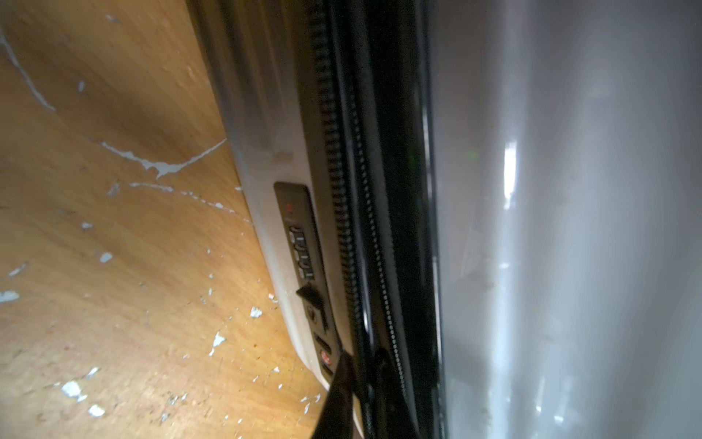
The distance between the lens and pixel (152, 371) is 134 mm.
Measured in 3D, the distance from pixel (182, 94) to pixel (570, 282) is 175 mm.
The additional distance from the camera to pixel (182, 94), beyond pixel (570, 282), is 65 mm.
